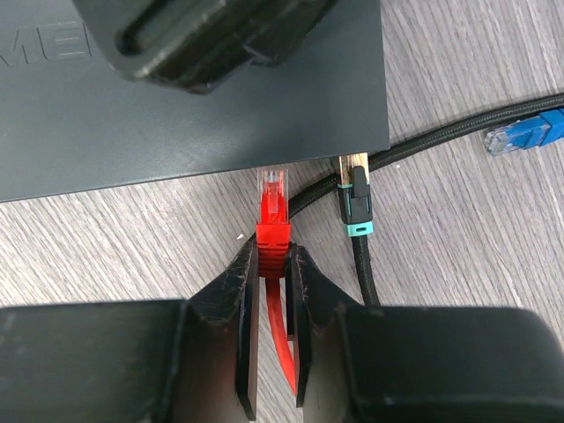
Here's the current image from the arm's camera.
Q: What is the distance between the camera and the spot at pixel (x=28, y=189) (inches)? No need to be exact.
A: Approximately 5 in.
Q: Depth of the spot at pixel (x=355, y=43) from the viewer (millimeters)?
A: Roughly 120 mm.
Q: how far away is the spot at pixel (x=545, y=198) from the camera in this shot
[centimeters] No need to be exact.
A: That's 16 cm.
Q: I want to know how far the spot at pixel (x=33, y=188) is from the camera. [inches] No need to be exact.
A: Depth: 5 in.
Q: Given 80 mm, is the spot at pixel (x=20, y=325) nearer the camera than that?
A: Yes
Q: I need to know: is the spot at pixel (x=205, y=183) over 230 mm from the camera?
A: No
